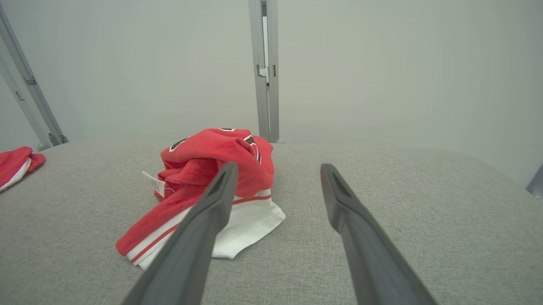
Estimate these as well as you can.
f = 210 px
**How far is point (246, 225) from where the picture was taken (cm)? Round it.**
23 centimetres

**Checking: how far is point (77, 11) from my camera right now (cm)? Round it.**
67 centimetres

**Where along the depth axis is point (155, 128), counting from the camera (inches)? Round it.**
33 inches

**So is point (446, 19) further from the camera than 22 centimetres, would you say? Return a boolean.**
True

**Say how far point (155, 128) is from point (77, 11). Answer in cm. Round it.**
46 centimetres

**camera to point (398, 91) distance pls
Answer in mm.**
638 millimetres

